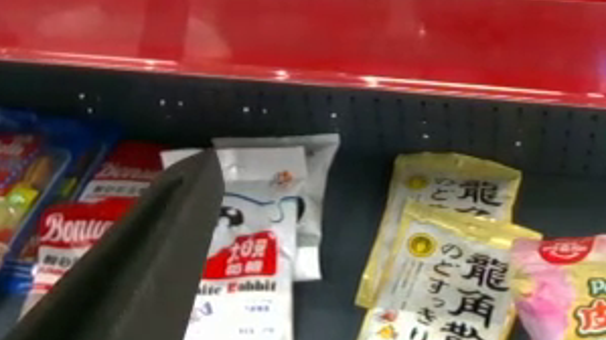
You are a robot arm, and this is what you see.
measured depth of the surface at (594, 306) ... 42.3 centimeters.
the surface at (106, 310) observed depth ... 9.3 centimeters.
more remote of the surface at (106, 173) and the surface at (414, 245) ... The surface at (106, 173).
distance camera to the surface at (138, 154) ... 79.2 centimeters.
the surface at (244, 217) farther than the surface at (128, 31) by ... 39.6 centimeters.
est. distance the surface at (106, 310) to the surface at (244, 217) ... 55.8 centimeters.
